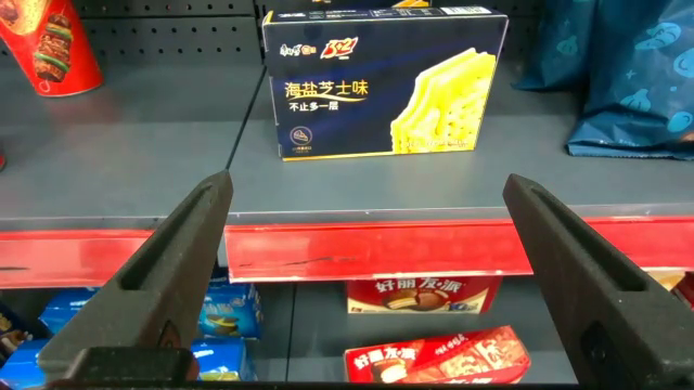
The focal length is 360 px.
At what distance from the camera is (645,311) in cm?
7.1

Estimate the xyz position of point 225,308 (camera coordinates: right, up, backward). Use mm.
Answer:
(-181, -172, -534)

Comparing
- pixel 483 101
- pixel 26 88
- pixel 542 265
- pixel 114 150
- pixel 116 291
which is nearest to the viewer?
pixel 116 291

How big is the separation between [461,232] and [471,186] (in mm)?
40

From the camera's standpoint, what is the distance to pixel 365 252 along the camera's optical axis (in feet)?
0.78

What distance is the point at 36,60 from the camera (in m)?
0.35

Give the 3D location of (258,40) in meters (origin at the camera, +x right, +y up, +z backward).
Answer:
(-0.106, 0.190, -0.435)

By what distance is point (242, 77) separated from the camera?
1.357ft

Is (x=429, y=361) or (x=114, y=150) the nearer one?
(x=114, y=150)

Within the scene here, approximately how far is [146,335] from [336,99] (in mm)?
210

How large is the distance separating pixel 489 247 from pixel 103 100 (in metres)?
0.40

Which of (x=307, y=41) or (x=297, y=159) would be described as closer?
(x=307, y=41)

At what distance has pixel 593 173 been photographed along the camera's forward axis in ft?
0.87

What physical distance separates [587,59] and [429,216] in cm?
25.1

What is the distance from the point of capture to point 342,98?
25.2cm

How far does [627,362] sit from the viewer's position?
0.222 feet

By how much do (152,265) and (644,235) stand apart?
294 millimetres

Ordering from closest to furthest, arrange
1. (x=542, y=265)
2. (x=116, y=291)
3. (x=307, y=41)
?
1. (x=116, y=291)
2. (x=542, y=265)
3. (x=307, y=41)

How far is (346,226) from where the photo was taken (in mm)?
232

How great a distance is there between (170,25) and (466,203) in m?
0.40

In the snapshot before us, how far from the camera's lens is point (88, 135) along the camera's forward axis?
1.045ft

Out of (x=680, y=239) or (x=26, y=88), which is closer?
(x=680, y=239)

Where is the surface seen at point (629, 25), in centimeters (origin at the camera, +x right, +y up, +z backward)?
(22.2, 13.2, -27.3)
